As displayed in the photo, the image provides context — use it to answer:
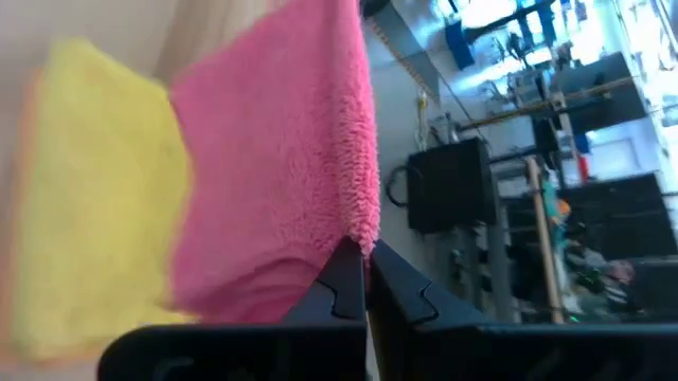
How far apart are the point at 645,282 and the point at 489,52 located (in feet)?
7.885

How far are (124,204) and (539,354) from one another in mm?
275

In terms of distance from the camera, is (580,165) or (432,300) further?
(580,165)

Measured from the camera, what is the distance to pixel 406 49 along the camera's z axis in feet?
9.233

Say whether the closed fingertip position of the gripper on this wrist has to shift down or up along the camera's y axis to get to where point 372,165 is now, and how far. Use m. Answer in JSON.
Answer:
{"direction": "up", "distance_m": 0.027}

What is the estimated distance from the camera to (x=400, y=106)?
2.643 meters

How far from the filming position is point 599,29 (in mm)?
2957

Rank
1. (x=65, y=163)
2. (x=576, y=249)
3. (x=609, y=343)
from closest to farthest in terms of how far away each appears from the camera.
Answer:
(x=609, y=343) < (x=65, y=163) < (x=576, y=249)

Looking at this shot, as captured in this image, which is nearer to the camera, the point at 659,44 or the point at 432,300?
the point at 432,300

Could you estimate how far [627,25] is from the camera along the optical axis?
2.837 m

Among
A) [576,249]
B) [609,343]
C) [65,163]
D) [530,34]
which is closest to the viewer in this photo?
[609,343]

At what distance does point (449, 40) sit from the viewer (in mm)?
3401

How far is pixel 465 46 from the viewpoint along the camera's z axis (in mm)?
3363

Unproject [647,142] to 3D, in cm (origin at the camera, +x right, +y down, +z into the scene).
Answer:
(237.5, -38.3, 260.9)

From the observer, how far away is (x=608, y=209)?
2.401 metres

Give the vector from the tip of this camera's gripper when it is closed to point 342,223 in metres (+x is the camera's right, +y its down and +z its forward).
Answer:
(-0.009, -0.008, 0.001)

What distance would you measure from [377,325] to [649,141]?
3488 millimetres

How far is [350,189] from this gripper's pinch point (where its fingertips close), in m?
0.020

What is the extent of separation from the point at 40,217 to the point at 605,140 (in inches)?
137.17

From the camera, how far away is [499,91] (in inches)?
136.12

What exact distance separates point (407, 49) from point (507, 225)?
1.644m

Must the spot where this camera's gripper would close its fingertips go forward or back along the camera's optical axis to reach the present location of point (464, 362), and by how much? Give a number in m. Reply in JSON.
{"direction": "back", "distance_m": 0.067}

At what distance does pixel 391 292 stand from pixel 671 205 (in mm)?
3040

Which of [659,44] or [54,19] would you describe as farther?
[659,44]

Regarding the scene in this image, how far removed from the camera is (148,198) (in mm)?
260

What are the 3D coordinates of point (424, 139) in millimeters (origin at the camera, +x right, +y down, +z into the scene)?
(712, -439, 2849)

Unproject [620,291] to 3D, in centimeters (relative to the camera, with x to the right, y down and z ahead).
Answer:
(188.2, 66.4, 226.9)
